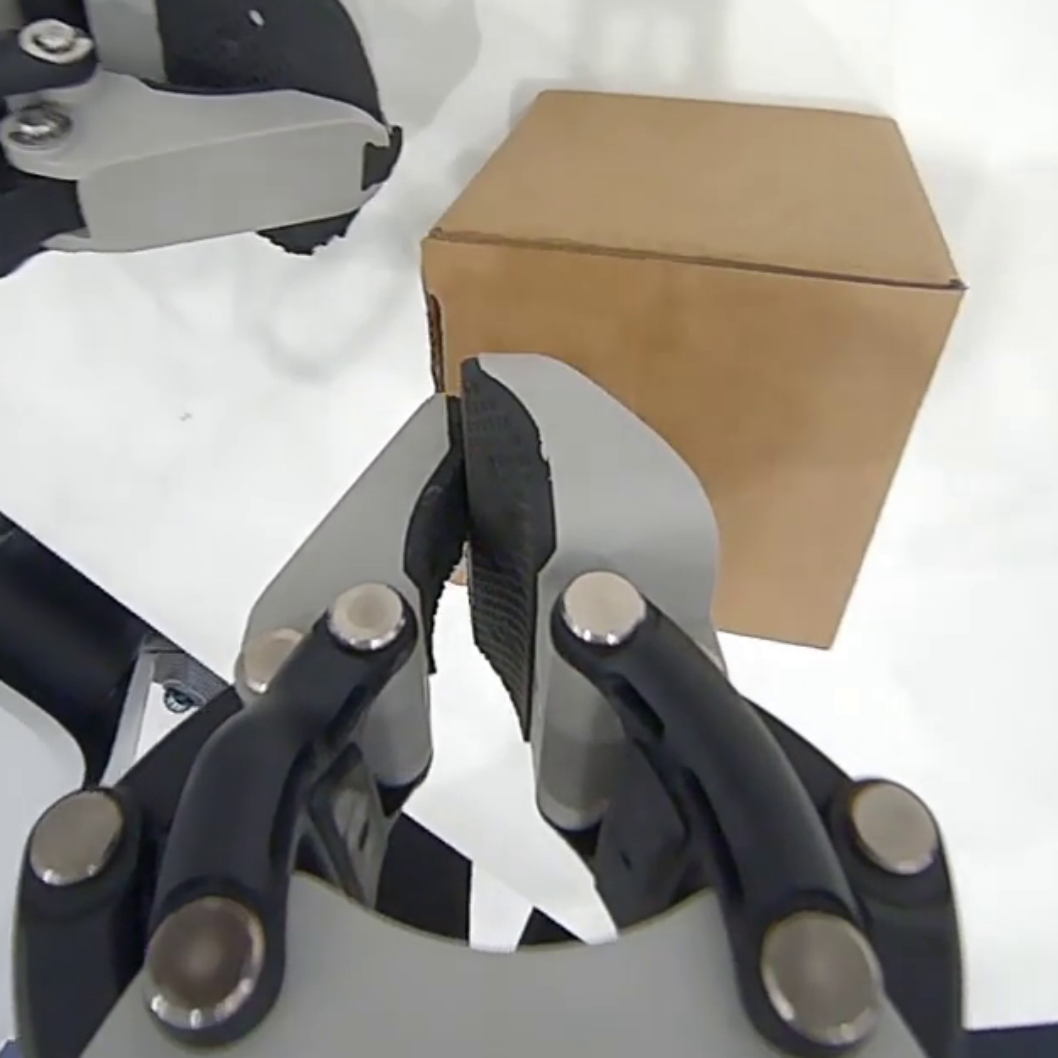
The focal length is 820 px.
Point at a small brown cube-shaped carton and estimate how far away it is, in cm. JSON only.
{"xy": [747, 273], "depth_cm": 12.2}
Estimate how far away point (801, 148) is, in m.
0.162
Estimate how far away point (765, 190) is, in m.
0.144
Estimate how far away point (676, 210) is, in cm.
13.5
